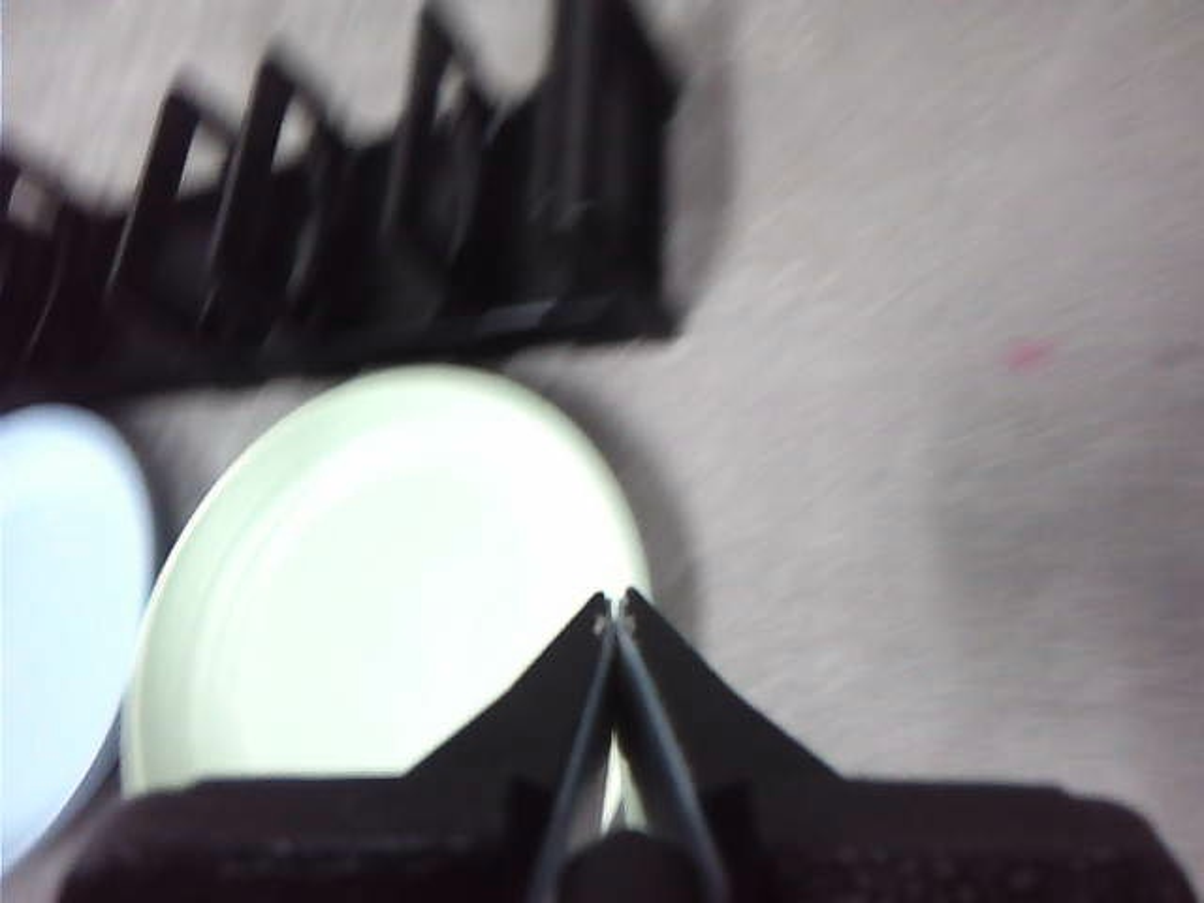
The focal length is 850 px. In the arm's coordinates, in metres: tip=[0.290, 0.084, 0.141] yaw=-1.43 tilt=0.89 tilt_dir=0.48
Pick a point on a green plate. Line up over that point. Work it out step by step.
Green plate: at (379, 586)
Where the gripper would land: (781, 726)
Offset right in the picture ~ -0.145 m
Offset up in the picture ~ 0.055 m
Picture right, in the arm's axes = (cos(yaw), sin(yaw)) = (cos(-1.43), sin(-1.43)) = (0.140, -0.990)
Picture up, in the arm's axes = (-sin(yaw), cos(yaw)) = (0.990, 0.140)
Move = offset right * picture right + offset up * picture up = -0.145 * (0.140, -0.990) + 0.055 * (0.990, 0.140) = (0.034, 0.151) m
New position = tip + move = (0.290, 0.084) + (0.034, 0.151) = (0.324, 0.235) m
Distance to move = sqrt(0.034**2 + 0.151**2) = 0.155 m
Lined up already (within 0.02 m)? 0.155 >= 0.02, so no
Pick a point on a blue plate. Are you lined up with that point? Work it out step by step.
Blue plate: at (57, 602)
Where the gripper would land: (781, 726)
Offset right in the picture ~ -0.317 m
Offset up in the picture ~ 0.065 m
Picture right, in the arm's axes = (cos(yaw), sin(yaw)) = (cos(-1.43), sin(-1.43)) = (0.140, -0.990)
Picture up, in the arm's axes = (-sin(yaw), cos(yaw)) = (0.990, 0.140)
Move = offset right * picture right + offset up * picture up = -0.317 * (0.140, -0.990) + 0.065 * (0.990, 0.140) = (0.020, 0.323) m
New position = tip + move = (0.290, 0.084) + (0.020, 0.323) = (0.310, 0.407) m
Distance to move = sqrt(0.020**2 + 0.323**2) = 0.324 m
Lined up (within 0.02 m)? 0.324 >= 0.02, so no
